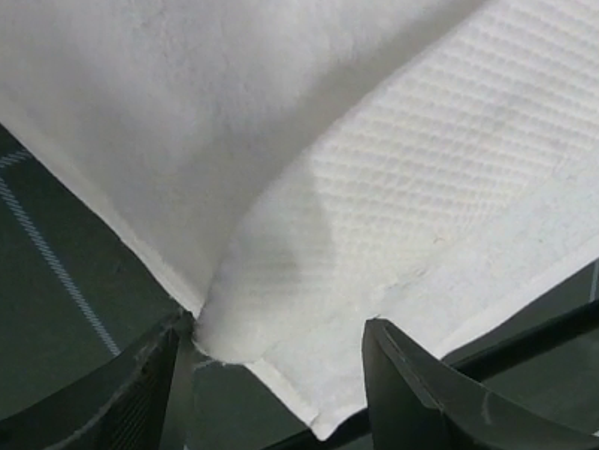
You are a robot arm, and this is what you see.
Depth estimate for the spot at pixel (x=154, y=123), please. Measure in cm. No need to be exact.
16 cm
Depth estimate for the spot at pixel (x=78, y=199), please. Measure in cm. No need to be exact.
18 cm
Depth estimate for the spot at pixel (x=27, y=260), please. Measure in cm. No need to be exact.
18 cm
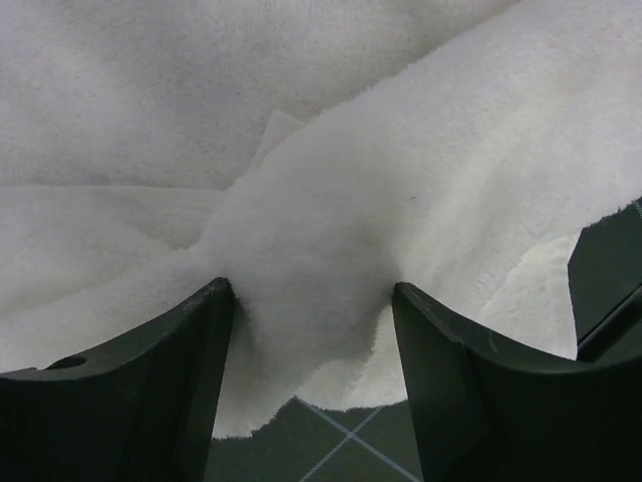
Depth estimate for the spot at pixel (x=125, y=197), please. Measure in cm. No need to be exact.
15 cm
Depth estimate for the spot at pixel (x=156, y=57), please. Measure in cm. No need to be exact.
14 cm
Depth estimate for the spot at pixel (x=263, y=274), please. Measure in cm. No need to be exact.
15 cm
